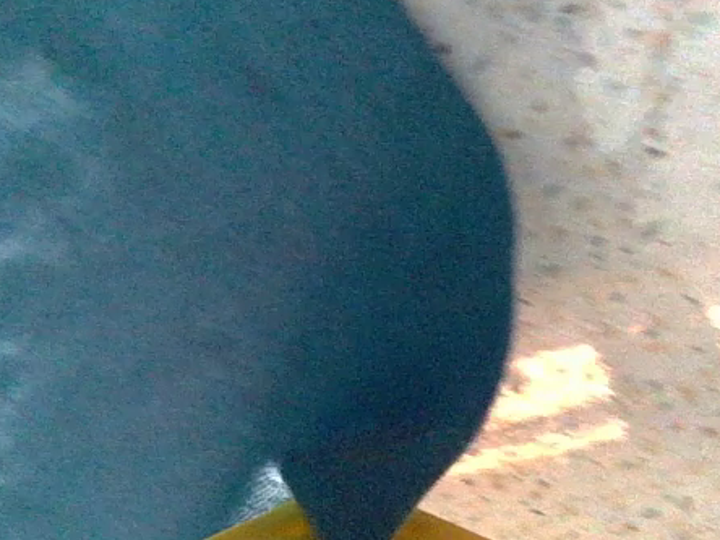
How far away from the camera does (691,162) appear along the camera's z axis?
0.099 m

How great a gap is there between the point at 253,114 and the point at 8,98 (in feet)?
0.157

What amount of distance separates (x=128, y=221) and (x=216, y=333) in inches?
1.09

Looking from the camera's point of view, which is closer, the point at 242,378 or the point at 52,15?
the point at 52,15

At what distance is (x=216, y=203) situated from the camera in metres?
0.116

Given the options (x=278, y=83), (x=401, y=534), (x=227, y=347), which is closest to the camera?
(x=401, y=534)

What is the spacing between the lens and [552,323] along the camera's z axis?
113mm

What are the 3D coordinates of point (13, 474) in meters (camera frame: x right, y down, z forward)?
(-0.086, 0.051, 0.153)

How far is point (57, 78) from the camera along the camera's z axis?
0.113 metres

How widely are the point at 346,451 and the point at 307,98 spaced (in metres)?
0.069

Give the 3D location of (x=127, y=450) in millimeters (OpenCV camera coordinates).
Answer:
(-54, 41, 143)

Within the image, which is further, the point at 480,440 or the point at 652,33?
the point at 480,440

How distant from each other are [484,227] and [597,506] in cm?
6.2

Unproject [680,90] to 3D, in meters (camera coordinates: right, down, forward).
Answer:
(0.047, -0.027, 0.096)

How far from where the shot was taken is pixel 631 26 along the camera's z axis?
9.4 cm

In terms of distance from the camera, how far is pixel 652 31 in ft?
0.309

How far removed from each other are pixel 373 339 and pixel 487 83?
50 mm

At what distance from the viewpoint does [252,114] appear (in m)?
0.109

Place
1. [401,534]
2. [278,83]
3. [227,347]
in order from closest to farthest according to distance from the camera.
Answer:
[401,534]
[278,83]
[227,347]

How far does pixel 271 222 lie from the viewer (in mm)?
116

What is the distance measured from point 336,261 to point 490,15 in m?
0.048

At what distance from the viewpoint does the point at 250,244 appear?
0.118m
